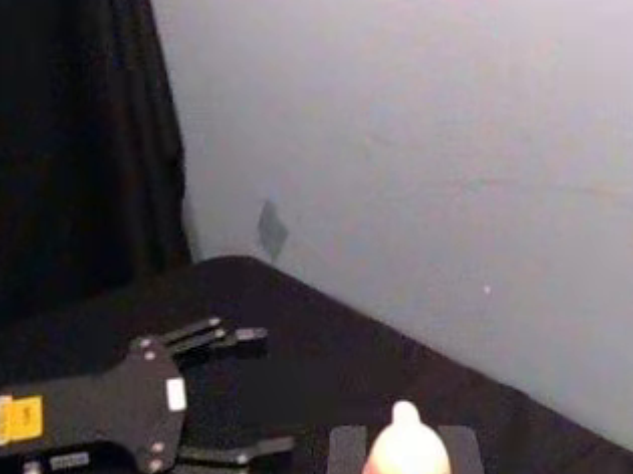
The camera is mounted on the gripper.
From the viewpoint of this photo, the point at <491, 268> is 61 centimetres away.
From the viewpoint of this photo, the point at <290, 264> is 89 centimetres away.
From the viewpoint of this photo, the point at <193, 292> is 89 centimetres away.
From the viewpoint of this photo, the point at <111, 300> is 89 centimetres away.
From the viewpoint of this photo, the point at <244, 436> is 62 centimetres away.
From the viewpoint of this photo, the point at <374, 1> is 63 centimetres away.
